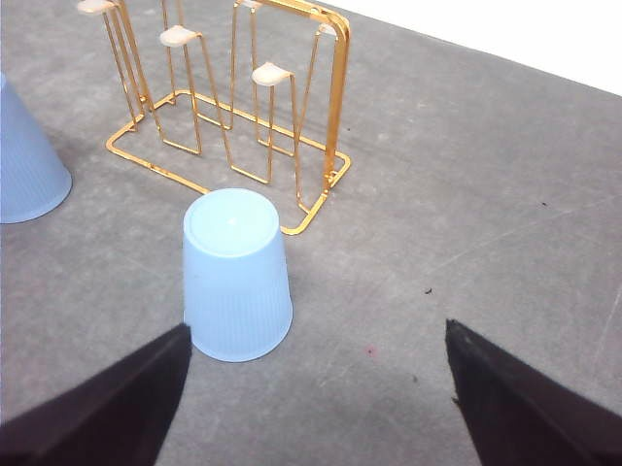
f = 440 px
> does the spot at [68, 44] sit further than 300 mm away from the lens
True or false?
True
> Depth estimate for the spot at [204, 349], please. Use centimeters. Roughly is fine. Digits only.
32
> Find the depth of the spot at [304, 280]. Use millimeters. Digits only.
371
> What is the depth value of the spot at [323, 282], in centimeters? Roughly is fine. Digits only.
37
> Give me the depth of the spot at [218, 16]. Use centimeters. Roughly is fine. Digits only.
66
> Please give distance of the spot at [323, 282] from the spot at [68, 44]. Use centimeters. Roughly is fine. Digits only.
48
